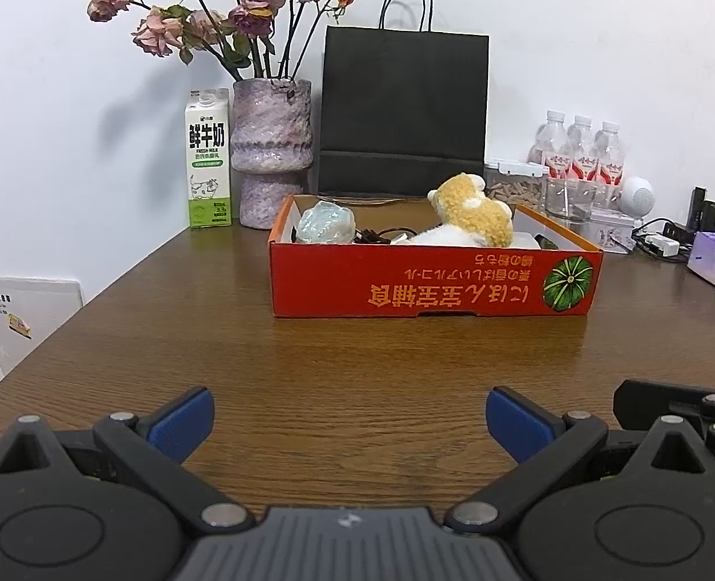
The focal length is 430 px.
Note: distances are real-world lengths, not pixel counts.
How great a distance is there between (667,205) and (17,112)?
4.919ft

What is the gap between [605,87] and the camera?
674 mm

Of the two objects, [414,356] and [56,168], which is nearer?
[414,356]

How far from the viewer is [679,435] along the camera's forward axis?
0.074 metres

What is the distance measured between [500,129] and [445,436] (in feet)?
2.110

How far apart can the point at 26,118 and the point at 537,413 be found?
109.0 cm

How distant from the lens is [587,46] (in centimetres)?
64.3

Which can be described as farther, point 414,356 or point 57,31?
point 57,31

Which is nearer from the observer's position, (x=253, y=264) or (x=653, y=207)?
(x=253, y=264)

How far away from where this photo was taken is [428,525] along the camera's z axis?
5.8 centimetres

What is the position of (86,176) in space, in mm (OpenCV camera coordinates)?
(-581, -244, 762)

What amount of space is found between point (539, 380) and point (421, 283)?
0.451 ft

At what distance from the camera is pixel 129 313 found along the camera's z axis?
389mm

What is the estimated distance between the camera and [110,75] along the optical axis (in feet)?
2.236

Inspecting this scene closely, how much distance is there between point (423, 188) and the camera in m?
0.654

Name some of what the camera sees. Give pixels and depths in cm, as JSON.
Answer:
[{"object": "red cardboard box", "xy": [435, 291], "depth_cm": 38.9}, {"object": "brown wooden table", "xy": [355, 360], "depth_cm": 33.3}, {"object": "black paper bag", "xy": [403, 110], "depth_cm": 61.5}, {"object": "milk carton", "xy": [207, 159], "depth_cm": 65.5}]

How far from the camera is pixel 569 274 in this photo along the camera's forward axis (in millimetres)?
393

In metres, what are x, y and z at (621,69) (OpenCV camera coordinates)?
(0.534, -0.442, 0.655)
